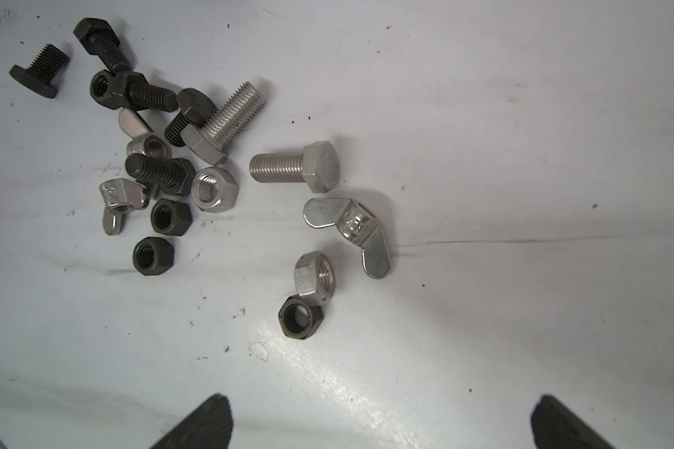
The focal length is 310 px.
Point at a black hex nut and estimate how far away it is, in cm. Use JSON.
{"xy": [171, 214], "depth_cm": 20.5}
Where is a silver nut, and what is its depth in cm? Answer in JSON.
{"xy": [214, 187], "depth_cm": 19.5}
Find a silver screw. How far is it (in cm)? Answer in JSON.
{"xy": [313, 167], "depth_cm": 15.8}
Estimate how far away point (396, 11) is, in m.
0.176
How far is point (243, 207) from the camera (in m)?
0.194
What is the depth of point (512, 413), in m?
0.150
